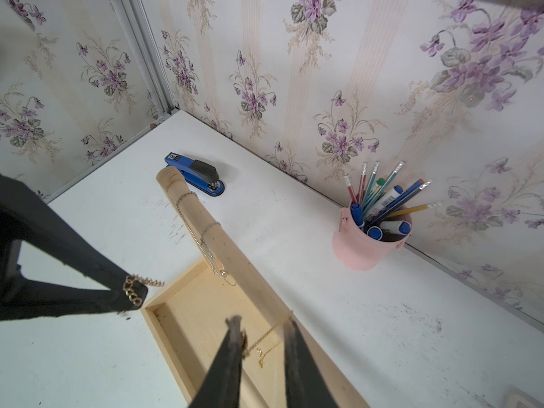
point (413, 348) depth estimate (cm): 38
sensor-to-point (137, 292) distance (cm): 12
farther item, point (298, 386) vs point (527, 114): point (527, 114)
point (349, 208) camera distance (cm): 37
more distant of point (457, 247) / point (203, 212): point (457, 247)
